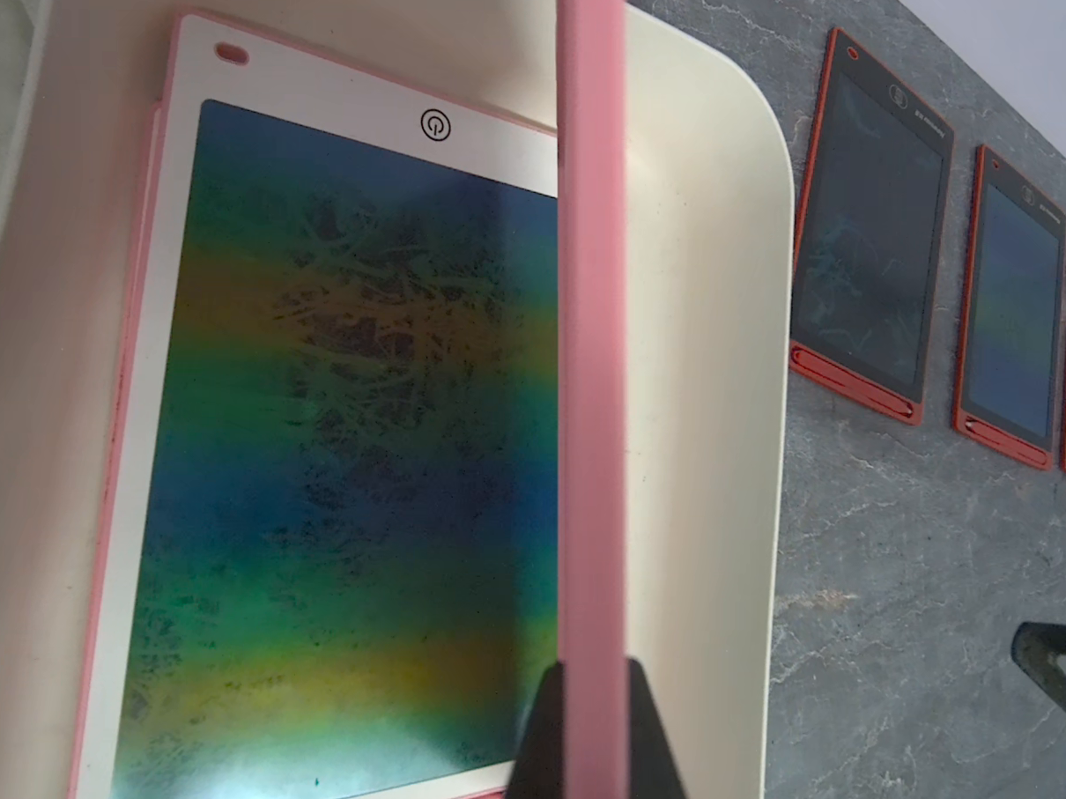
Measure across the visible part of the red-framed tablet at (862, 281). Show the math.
Physical size ~ 22.5 cm
Edge pixels: (849, 397), (887, 69)
Apparent size = sqrt((887 - 849)**2 + (397 - 69)**2) = 330 px
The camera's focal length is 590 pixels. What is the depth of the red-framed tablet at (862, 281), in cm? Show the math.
Depth = focal length * physical size / apparent size = 590 * 22.5 / 330 = 40.2 cm
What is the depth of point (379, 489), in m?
0.232
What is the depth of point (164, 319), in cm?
20.2
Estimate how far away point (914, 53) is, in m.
0.449
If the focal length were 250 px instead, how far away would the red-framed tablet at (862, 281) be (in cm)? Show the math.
Depth = focal length * physical size / apparent size = 250 * 22.5 / 330 = 17.0 cm
